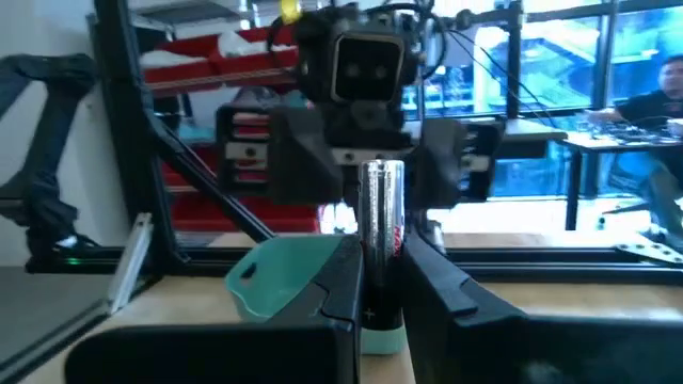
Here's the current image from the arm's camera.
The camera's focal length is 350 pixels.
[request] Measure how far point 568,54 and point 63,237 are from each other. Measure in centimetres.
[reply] approximately 363.9 centimetres
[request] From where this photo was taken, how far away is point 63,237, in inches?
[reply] approximately 24.2 inches
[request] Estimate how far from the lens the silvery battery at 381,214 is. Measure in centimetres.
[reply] approximately 9.7 centimetres
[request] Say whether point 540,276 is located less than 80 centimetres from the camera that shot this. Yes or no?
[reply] yes
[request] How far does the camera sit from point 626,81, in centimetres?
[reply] approximately 292.1 centimetres
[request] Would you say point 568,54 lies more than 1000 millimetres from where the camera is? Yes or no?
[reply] yes
